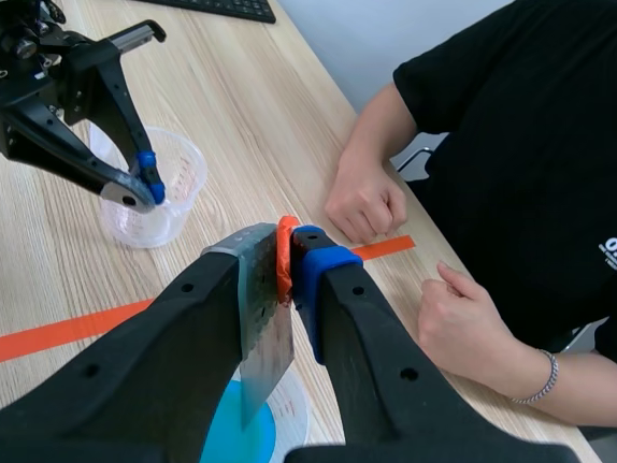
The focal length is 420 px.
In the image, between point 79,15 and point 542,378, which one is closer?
point 542,378

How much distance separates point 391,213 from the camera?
508mm

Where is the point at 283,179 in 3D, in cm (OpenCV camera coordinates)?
(-3.2, -6.7, 54.7)

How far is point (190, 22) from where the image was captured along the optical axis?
26.66 inches

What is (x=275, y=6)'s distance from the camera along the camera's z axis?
32.25 inches

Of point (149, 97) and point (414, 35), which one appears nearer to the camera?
point (149, 97)

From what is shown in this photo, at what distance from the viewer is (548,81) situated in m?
0.49

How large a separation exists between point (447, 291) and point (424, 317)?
0.125ft

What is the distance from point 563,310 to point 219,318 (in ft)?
1.93

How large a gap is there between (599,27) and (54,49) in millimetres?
548

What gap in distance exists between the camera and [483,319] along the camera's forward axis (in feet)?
1.42

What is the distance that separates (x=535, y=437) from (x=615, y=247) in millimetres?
237

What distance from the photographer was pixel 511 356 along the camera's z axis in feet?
1.42

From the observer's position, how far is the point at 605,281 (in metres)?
0.48

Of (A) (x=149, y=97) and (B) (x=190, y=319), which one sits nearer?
(B) (x=190, y=319)

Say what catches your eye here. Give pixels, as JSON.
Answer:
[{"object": "empty clear plastic measuring cup", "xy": [181, 170]}]

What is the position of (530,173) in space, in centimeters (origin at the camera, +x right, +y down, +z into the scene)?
(28.1, -7.4, 51.9)

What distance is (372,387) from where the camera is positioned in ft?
0.21
